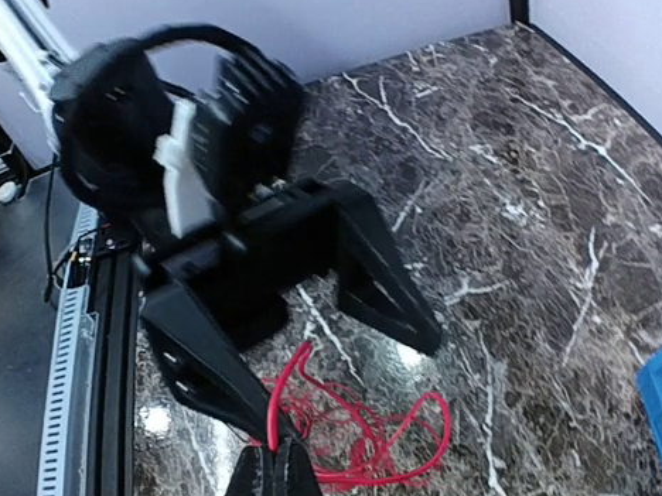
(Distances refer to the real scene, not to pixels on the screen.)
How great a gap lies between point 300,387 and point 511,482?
0.21 m

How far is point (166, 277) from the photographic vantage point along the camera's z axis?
0.20 m

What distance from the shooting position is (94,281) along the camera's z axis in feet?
1.97

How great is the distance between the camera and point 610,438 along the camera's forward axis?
13.85 inches

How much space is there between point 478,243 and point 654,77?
35.3 centimetres

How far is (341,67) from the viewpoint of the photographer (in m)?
0.83

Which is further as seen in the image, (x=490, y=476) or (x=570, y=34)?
(x=570, y=34)

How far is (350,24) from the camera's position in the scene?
77.5 cm

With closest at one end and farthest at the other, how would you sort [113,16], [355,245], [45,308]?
[355,245]
[45,308]
[113,16]

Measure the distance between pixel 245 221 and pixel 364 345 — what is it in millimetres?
284

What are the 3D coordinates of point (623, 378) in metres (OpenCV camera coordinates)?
(0.269, 0.120, 0.381)

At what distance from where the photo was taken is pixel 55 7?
0.62 m

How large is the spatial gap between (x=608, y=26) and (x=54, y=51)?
2.286 ft

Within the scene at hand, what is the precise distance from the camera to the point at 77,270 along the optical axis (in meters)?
0.62

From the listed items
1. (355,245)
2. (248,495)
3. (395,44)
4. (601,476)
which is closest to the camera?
(248,495)

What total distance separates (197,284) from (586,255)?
16.53 inches

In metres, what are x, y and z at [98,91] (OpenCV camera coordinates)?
(-0.110, -0.075, 0.203)

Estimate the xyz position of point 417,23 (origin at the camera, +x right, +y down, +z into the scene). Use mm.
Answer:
(165, -399, 800)

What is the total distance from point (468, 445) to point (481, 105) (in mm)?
465

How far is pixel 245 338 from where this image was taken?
23.1 centimetres

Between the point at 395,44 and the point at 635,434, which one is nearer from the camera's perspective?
the point at 635,434

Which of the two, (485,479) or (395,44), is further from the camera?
(395,44)

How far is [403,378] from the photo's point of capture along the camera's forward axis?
0.44 m
